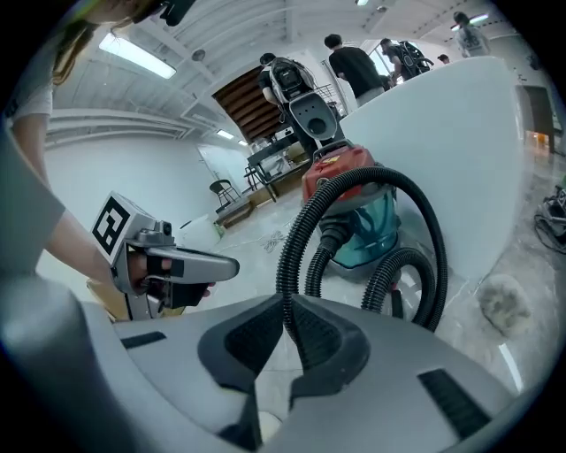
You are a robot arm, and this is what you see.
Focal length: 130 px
Would the point at (280, 166) be more than 2 meters from the camera in this shot? Write 1 for yes and 0 for no.
1
dist the point at (280, 166) to the point at (184, 141)?
2.73 meters
Ranking the point at (307, 209) and the point at (212, 199) by distance from the camera, which comes out farther?
the point at (212, 199)
Depth of the point at (184, 141) from the viewer?
2.66 meters
I'd like the distance from the camera to the point at (181, 237).
1.72 meters
What's the spatial distance between the point at (307, 209) and the point at (181, 237)?
2.23 meters
From where this photo was taken, how far away is the point at (178, 167)?
2.31 meters
For this image, is the point at (247, 203) less than 1 meter away from the camera? Write 1 for yes and 0 for no.
0
